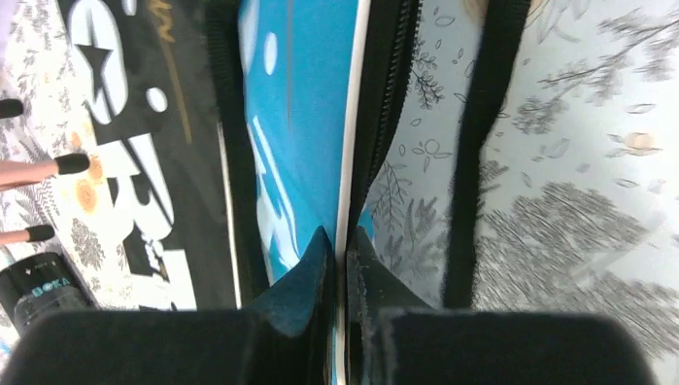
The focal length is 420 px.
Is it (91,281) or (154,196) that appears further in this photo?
(91,281)

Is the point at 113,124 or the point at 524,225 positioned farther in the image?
the point at 113,124

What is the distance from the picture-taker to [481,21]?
0.201m

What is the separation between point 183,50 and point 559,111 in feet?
0.692

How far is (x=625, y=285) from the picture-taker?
0.197 meters

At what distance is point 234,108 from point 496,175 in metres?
0.157

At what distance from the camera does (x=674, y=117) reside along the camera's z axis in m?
0.172

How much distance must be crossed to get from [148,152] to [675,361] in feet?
1.084

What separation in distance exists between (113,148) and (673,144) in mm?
354

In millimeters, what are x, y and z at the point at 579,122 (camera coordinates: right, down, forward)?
(110, -32, 190)

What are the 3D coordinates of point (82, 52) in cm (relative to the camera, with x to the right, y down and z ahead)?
(-19.7, -10.7, 31.8)

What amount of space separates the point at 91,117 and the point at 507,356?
1.265 ft

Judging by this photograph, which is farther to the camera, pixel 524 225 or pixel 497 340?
pixel 524 225

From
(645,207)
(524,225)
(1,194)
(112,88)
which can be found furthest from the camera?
(1,194)

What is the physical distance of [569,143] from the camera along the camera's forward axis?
7.65 inches

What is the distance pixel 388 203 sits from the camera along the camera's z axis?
0.253 meters

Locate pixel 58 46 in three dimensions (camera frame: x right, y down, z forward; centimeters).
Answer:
(-26.6, -13.9, 39.4)

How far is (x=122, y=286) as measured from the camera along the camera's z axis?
0.437m

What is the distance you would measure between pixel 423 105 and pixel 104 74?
0.233m

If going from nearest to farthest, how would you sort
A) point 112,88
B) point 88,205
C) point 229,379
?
point 229,379 → point 112,88 → point 88,205

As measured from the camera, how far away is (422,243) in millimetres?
247

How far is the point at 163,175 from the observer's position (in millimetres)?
299

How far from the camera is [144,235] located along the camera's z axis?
0.342 meters
